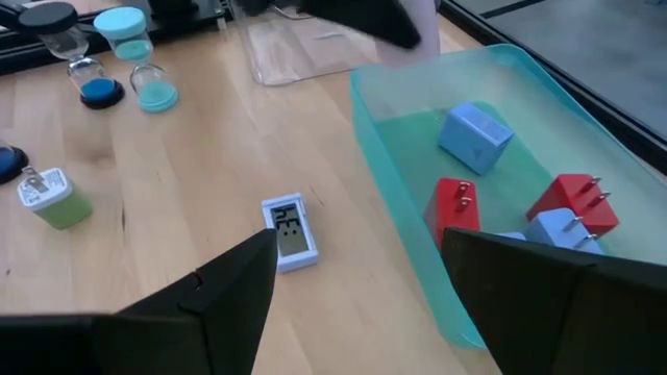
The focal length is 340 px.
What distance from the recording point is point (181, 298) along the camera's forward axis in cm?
6.2

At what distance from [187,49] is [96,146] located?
0.19m

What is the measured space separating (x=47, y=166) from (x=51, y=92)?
12.7 cm

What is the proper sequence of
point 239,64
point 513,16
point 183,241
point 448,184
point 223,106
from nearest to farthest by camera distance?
point 448,184 < point 183,241 < point 223,106 < point 239,64 < point 513,16

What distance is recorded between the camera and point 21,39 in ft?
1.42

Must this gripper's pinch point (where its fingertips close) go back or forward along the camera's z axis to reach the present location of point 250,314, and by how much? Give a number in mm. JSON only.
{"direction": "back", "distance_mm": 28}

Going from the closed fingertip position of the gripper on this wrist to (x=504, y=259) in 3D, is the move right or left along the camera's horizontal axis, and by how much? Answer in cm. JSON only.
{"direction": "right", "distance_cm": 2.8}

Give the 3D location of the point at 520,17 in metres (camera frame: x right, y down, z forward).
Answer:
(1.238, -1.124, 2.215)

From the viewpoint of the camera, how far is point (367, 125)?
29.7 cm

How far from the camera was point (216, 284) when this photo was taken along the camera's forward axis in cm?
6.7

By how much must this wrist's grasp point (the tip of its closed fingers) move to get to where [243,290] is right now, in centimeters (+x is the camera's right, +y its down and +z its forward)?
(-3.1, 0.5, -3.2)

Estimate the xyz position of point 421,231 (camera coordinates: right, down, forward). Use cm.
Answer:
(5.9, 3.0, 22.7)

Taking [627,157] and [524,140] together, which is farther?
[524,140]

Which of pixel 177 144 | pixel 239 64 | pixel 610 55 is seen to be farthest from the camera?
pixel 610 55

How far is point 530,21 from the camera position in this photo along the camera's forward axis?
2.19 meters

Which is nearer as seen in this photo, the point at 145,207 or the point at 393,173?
the point at 393,173

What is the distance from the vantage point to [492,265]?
0.08m

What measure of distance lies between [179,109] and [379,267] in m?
0.28

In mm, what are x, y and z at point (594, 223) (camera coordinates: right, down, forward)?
(183, 25, 234)

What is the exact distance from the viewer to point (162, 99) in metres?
0.38

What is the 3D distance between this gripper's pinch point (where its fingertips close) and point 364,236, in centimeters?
18.5

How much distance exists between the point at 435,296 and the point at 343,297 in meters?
0.07

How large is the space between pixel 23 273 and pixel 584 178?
0.45 metres

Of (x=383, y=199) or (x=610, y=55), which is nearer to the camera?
(x=383, y=199)

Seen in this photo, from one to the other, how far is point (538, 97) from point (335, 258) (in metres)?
0.26

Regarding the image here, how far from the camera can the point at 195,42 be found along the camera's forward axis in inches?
18.43

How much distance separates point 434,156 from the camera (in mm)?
344
